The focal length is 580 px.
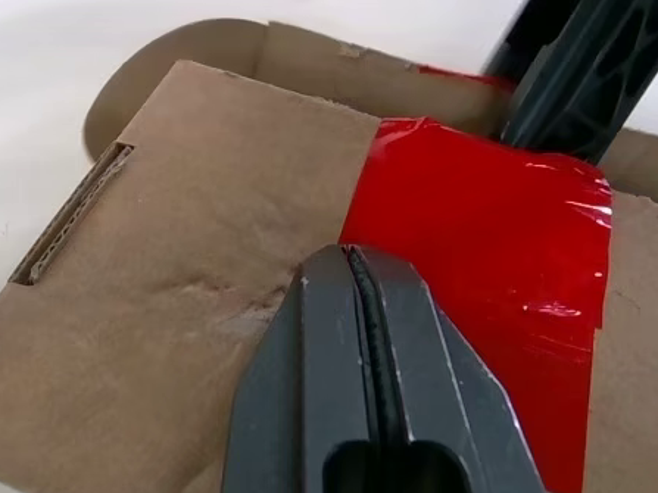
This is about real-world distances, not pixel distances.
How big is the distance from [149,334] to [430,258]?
50mm

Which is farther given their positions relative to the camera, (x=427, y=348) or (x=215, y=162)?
(x=215, y=162)

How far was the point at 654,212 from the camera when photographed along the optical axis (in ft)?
0.376

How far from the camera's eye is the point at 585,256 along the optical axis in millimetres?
105

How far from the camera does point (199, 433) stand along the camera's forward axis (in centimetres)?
8.6

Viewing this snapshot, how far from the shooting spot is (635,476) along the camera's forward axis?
9.0 cm

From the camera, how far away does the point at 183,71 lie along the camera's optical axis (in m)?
0.127

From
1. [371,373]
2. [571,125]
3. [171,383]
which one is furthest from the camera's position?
[571,125]

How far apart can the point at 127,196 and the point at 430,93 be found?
8.0cm

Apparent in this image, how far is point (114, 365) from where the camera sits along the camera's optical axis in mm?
92

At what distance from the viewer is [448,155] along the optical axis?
116mm

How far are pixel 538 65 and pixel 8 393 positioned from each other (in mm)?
126

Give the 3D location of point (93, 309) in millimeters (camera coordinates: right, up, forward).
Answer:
(-40, -11, 97)

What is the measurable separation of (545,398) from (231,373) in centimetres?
4.9

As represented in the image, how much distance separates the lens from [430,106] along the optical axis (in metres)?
0.147

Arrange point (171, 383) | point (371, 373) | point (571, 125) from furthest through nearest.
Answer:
point (571, 125), point (171, 383), point (371, 373)

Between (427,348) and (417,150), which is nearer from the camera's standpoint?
(427,348)

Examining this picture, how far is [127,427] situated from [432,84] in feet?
0.351

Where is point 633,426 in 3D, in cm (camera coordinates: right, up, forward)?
(4.8, -2.9, 9.4)

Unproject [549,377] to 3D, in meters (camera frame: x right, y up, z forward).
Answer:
(0.035, -0.021, 0.094)

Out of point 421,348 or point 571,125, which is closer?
point 421,348

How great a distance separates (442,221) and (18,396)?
77 millimetres

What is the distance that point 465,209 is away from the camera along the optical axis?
109 mm
